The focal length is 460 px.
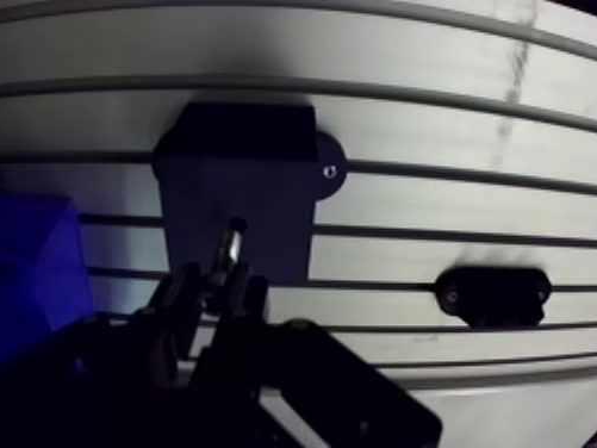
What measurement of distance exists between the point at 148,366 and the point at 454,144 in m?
0.229

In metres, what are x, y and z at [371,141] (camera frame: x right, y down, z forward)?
(0.044, -0.050, 0.272)

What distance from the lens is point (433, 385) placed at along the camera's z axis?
0.415 metres

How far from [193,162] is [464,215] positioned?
193 millimetres

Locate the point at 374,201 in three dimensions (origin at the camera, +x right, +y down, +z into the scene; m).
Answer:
(0.050, -0.015, 0.298)

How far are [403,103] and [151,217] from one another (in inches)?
7.25

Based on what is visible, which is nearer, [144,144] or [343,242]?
[144,144]

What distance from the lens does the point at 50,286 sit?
25.7 cm

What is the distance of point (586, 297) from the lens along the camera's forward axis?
14.07 inches

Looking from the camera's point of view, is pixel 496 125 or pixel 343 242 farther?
pixel 343 242

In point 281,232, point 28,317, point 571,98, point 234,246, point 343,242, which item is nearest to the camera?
point 234,246

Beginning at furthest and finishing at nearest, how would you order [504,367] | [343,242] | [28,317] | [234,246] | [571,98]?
[504,367], [28,317], [343,242], [571,98], [234,246]

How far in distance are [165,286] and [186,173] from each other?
2.43 inches

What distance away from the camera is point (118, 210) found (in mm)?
298

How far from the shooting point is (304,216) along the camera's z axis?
218 mm

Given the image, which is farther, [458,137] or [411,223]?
[411,223]

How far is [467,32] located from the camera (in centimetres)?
23.0

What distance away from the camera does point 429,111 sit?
0.853 ft

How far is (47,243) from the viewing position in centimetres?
25.0

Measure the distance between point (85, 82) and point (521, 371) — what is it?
0.469 m

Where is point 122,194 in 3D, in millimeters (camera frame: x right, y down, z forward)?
(-119, -20, 292)

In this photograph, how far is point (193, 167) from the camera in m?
0.202

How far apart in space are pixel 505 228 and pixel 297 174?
0.186 m
